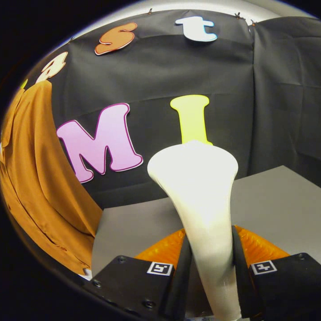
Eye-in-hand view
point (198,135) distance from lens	65.4cm
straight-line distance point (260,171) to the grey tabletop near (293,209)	67.8cm
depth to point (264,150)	66.9cm
